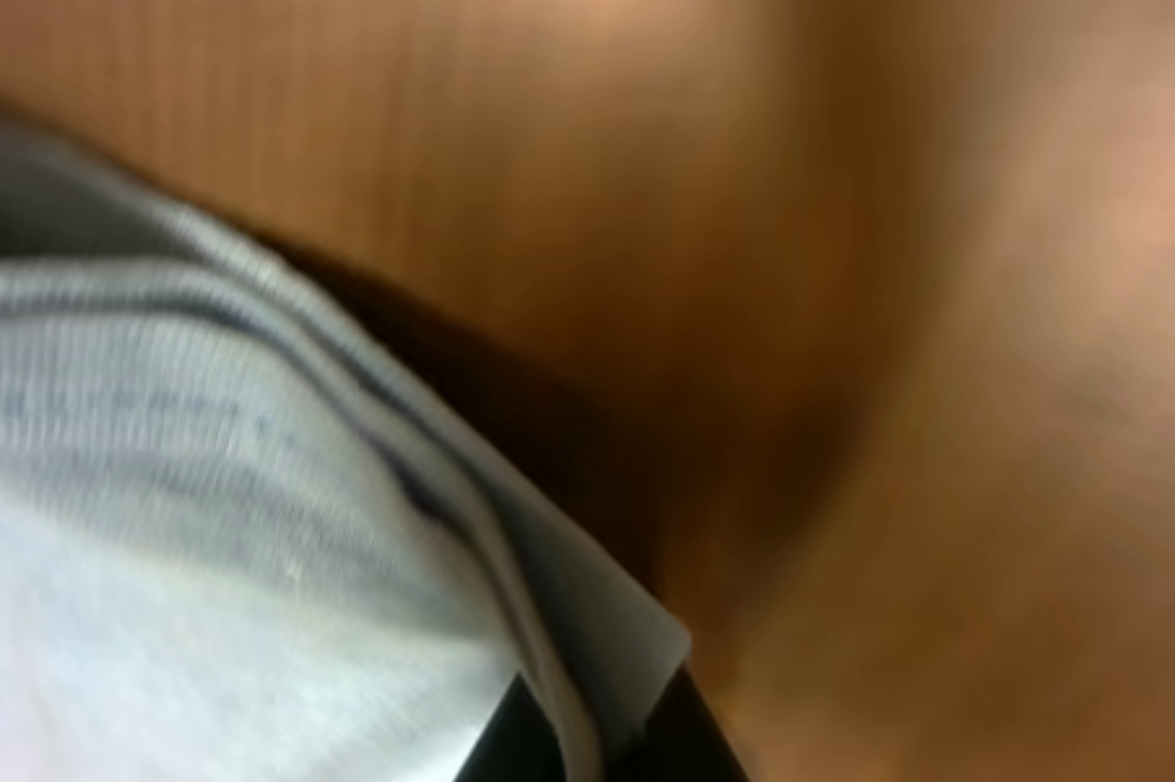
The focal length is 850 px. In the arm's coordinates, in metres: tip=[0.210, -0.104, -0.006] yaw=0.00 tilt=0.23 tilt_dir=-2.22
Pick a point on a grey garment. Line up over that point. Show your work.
Grey garment: pixel (144, 632)
Where the gripper would land: (603, 656)
Gap right in the picture ≈ -0.060 m
Gap up in the picture ≈ -0.007 m (measured parallel to the ground, though from here the point appears above the landing spot)
Picture right, in the arm's axes = (cos(yaw), sin(yaw)) = (cos(0.00), sin(0.00)) = (1.000, 0.000)
Picture up, in the arm's axes = (-sin(yaw), cos(yaw)) = (0.000, 1.000)
Move = gap right × picture right + gap up × picture up = -0.060 × (1.000, 0.000) + (-0.007) × (0.000, 1.000) = (-0.060, -0.007) m
Target = tip + move = (0.210, -0.104) + (-0.060, -0.007) = (0.150, -0.111) m
Distance to move = √((-0.060)² + (-0.007)²) = 0.060 m
Lined up already (within 0.02 m)? 0.060 ≥ 0.02, so no
